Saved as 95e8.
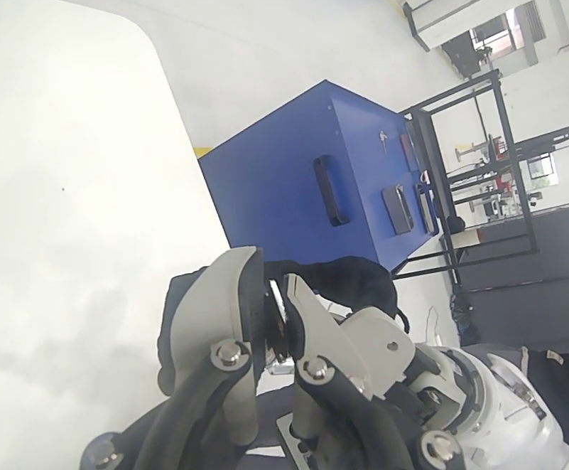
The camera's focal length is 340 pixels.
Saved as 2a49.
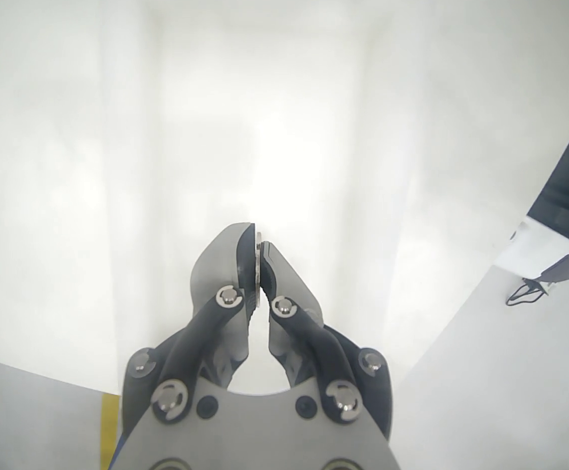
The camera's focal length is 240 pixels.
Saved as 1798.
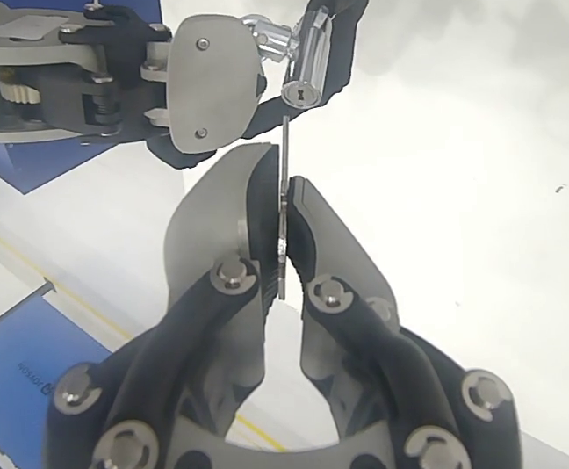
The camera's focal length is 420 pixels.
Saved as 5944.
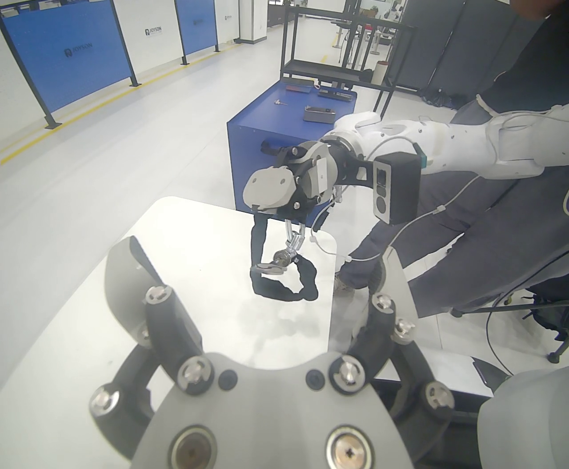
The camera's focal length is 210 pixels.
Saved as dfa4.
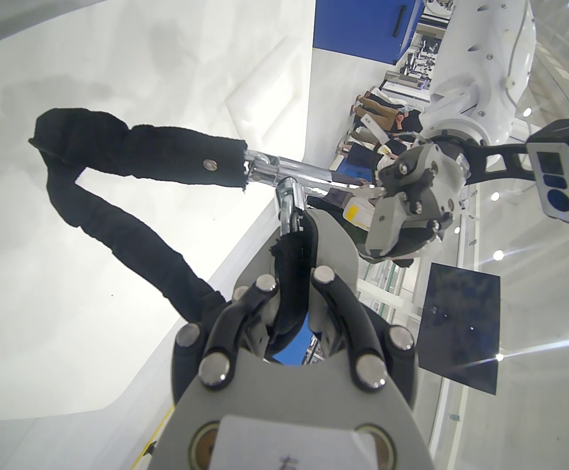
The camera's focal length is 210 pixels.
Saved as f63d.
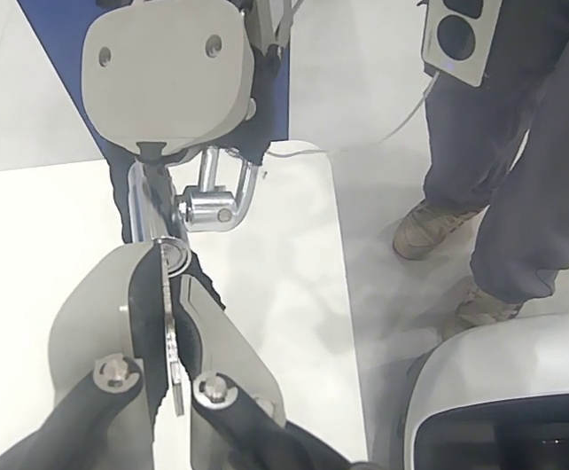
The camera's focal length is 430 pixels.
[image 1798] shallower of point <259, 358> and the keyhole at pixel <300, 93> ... point <259, 358>
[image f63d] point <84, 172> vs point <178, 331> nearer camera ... point <178, 331>
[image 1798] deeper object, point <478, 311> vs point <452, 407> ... point <478, 311>
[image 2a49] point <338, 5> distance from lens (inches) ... 6
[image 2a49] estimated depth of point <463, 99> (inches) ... 7
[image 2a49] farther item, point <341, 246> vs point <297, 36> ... point <341, 246>
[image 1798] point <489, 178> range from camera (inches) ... 17
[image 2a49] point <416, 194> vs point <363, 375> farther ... point <416, 194>
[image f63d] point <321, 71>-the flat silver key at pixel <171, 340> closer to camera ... flat silver key at pixel <171, 340>
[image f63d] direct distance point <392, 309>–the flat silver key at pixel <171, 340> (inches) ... 44
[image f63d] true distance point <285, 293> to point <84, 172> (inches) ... 13
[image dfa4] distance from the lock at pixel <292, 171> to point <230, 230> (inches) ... 22
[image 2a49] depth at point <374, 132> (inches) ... 7
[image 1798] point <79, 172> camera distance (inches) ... 95
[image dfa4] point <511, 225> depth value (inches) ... 152
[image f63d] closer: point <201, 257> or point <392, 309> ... point <201, 257>
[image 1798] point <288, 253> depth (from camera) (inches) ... 5
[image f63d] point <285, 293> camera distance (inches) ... 19
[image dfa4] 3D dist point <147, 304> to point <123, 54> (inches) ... 18
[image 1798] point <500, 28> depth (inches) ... 13
